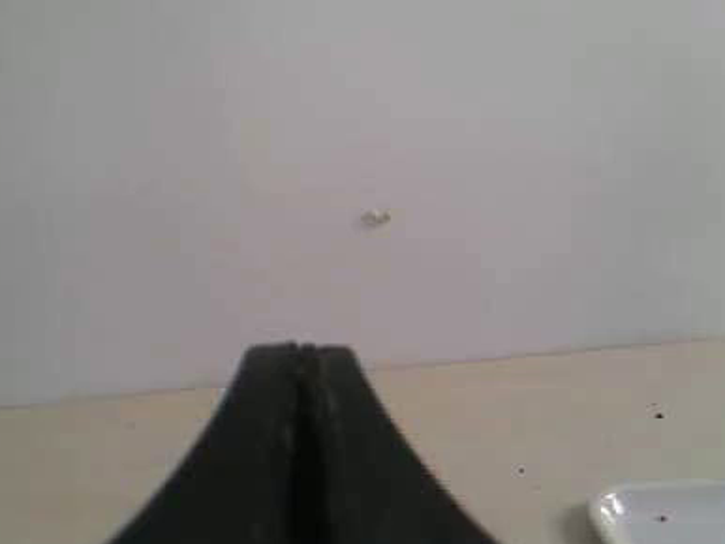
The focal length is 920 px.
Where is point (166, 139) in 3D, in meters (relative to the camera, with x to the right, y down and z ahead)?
(-0.133, -0.089, 0.616)

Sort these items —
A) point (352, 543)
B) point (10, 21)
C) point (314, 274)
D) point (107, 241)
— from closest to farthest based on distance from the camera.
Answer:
1. point (352, 543)
2. point (10, 21)
3. point (107, 241)
4. point (314, 274)

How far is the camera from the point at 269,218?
654mm

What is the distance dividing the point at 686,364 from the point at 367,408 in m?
0.685

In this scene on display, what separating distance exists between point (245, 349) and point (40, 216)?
0.178 metres

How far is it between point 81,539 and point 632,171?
456mm

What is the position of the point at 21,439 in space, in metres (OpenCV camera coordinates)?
(-0.230, 0.113, 0.628)

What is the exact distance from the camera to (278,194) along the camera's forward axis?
2.129 ft

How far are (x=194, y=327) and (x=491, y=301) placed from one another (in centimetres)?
22.5

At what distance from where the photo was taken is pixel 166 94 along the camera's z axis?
1.982 ft

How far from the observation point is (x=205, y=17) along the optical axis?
0.590 m

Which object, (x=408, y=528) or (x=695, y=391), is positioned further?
(x=695, y=391)

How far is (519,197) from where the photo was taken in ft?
2.265

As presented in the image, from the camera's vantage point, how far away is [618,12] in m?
0.653

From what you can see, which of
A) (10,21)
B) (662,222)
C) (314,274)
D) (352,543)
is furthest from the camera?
(662,222)

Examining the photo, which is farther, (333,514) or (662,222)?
(662,222)

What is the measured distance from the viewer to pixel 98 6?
1.879 feet

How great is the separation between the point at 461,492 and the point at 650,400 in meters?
0.182

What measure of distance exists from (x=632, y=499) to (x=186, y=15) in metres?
0.399

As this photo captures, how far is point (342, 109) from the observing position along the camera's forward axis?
63.5 cm

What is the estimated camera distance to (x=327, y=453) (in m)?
0.091

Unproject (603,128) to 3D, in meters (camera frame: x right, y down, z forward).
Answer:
(0.176, -0.106, 0.684)

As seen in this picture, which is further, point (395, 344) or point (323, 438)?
point (395, 344)
